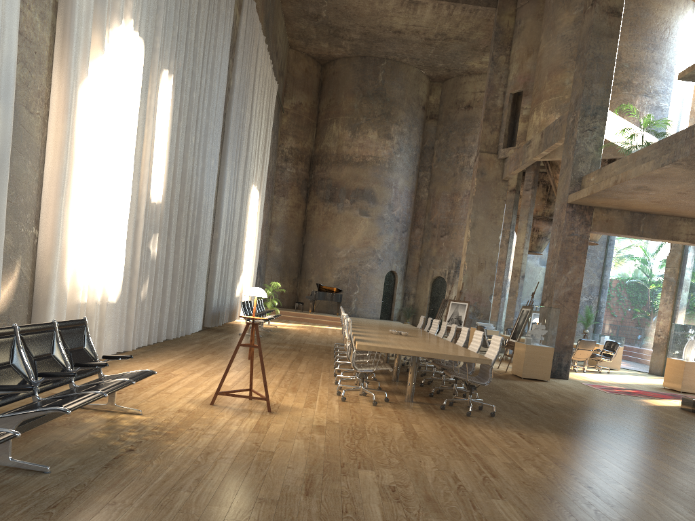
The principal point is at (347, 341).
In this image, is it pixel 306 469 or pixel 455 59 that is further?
pixel 455 59

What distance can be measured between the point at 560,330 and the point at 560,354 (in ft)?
1.79

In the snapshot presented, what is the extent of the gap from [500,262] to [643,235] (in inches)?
319

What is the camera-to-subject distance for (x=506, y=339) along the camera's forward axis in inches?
678

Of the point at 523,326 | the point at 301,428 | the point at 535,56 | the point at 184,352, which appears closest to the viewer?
the point at 301,428

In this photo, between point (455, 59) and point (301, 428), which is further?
point (455, 59)

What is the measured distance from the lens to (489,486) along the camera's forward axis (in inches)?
179

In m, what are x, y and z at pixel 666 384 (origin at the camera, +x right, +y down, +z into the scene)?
(7.49, 1.03, 14.01)

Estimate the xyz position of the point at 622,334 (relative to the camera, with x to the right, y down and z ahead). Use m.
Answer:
(15.78, -0.36, 34.19)

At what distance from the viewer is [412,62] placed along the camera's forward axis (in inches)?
1013

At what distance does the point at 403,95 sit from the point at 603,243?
11.6m

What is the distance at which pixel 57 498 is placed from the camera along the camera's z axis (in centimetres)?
333

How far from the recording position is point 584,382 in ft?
43.0

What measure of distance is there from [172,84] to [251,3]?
7.31m

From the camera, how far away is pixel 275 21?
2103 centimetres

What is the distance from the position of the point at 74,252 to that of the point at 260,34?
13.0 meters

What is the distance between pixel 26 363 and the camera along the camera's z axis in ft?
13.9

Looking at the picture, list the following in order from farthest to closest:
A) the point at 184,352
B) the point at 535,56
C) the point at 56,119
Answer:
1. the point at 535,56
2. the point at 184,352
3. the point at 56,119

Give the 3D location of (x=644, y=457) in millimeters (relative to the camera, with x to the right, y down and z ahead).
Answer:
(3095, 1215, 6218)

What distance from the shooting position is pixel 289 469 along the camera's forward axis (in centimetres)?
437

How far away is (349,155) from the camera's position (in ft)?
85.6

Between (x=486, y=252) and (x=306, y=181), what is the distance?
1089 cm

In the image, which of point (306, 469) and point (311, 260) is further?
point (311, 260)
